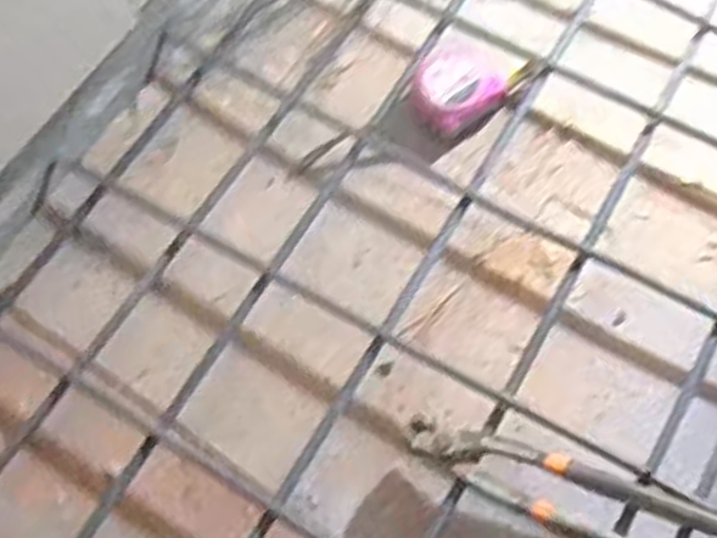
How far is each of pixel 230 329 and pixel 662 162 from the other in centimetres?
36.2

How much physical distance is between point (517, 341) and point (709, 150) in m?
0.216

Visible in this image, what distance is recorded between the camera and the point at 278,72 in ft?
2.622

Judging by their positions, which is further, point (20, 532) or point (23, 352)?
point (23, 352)

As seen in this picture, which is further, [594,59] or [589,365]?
[594,59]

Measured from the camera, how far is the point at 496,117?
29.76 inches

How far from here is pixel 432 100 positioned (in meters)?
0.742

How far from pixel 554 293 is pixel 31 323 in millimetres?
399

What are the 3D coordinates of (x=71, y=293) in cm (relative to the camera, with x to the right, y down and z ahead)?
(-21.9, 1.9, 75.4)

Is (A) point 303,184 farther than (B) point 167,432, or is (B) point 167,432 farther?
(A) point 303,184

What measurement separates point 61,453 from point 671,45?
0.574 metres

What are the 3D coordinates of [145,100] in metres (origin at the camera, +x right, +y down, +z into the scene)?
(-0.181, -0.146, 0.826)

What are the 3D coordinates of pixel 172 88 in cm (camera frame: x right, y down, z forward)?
(-15.9, -15.7, 82.9)

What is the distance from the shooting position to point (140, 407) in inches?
27.71

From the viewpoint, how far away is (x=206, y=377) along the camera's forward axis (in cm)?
71.1

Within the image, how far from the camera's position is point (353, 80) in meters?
0.782

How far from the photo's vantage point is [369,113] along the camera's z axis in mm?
756

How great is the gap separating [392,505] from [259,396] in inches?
4.97

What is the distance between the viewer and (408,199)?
2.465 ft

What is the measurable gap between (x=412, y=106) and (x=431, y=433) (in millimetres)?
288

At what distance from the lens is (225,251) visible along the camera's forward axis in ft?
2.366
